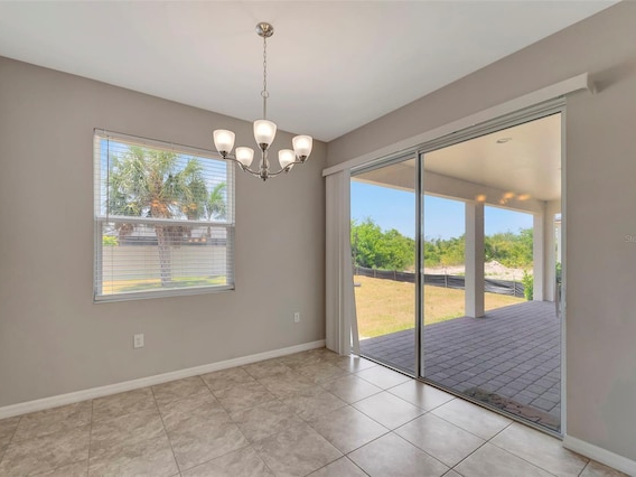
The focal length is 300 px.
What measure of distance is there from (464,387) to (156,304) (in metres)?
2.96

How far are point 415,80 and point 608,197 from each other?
5.36 feet

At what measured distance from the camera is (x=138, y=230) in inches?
108

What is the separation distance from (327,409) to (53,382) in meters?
2.26

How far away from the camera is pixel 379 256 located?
11.6 ft

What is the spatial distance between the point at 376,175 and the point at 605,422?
2.75 metres

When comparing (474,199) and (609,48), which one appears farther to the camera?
(474,199)

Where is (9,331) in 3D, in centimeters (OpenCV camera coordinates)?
(-239, 72, 219)

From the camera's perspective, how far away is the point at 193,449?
6.23 ft

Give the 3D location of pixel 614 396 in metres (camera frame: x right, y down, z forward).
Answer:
(1.78, 0.95, 1.85)

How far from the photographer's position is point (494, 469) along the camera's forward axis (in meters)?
1.79

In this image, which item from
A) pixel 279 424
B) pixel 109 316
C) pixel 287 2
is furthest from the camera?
pixel 109 316

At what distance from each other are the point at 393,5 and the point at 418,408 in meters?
2.91

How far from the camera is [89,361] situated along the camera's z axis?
249cm

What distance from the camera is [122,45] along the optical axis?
210 centimetres

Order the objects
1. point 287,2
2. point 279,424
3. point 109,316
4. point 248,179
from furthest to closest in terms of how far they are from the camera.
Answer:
point 248,179 > point 109,316 > point 279,424 > point 287,2

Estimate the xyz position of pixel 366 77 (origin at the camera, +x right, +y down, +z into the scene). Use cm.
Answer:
(41, -138, 256)

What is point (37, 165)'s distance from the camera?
7.55 ft

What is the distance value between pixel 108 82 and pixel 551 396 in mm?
4433

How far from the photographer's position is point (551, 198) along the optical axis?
7.34 ft

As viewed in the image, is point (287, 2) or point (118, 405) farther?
point (118, 405)

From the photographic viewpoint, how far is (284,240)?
3.66 metres
